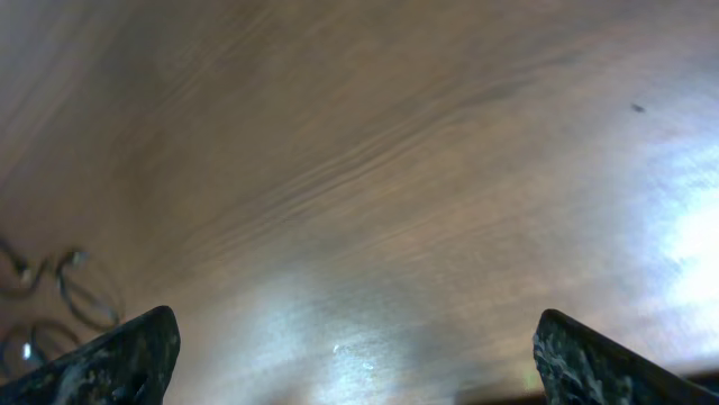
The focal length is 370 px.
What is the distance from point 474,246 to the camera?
14.13 inches

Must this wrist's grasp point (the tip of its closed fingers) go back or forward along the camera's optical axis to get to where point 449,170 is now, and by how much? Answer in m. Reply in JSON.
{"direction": "forward", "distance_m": 0.245}

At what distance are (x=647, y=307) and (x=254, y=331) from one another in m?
0.449

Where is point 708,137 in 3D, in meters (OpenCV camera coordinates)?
(0.263, -0.047, 0.271)

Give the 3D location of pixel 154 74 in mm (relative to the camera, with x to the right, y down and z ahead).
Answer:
(-225, -141, 404)

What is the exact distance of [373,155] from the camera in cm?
35.7

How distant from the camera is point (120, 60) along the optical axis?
41.2cm

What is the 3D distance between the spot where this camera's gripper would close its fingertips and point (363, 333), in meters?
0.369

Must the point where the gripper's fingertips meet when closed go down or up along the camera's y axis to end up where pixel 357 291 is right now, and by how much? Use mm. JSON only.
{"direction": "down", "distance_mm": 70}

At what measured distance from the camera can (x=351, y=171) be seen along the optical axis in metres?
0.371

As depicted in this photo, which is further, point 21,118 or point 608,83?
point 21,118

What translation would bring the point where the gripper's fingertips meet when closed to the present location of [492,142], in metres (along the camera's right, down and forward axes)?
(0.120, -0.086, 0.224)

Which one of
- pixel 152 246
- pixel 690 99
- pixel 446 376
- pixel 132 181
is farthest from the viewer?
pixel 152 246

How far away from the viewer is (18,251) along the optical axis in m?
0.614

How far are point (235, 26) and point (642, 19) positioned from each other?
0.339 meters

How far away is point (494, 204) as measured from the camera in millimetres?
338

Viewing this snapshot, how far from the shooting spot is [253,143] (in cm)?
39.5

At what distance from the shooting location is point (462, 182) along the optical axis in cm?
34.0

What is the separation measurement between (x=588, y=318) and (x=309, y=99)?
344 mm

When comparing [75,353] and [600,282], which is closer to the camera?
[75,353]

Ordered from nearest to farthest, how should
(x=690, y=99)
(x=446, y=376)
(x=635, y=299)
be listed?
(x=690, y=99) < (x=635, y=299) < (x=446, y=376)

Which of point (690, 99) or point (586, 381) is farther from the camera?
point (690, 99)

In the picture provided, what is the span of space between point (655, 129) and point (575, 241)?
10.8 cm

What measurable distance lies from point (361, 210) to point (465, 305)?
5.88 inches

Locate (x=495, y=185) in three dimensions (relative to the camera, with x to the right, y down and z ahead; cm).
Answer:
(12.7, -1.5, 33.1)

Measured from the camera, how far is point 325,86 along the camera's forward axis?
347mm
